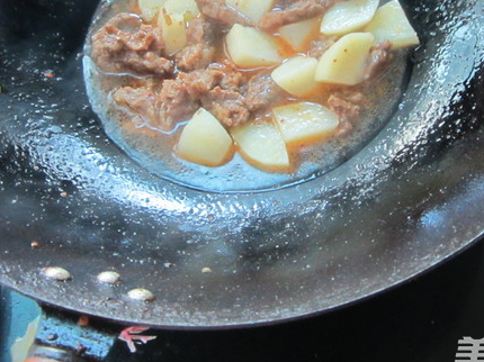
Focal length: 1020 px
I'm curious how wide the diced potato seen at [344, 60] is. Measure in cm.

2.3 centimetres

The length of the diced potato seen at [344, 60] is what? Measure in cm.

3.6 centimetres

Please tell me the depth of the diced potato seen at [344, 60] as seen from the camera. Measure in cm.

50.9 centimetres

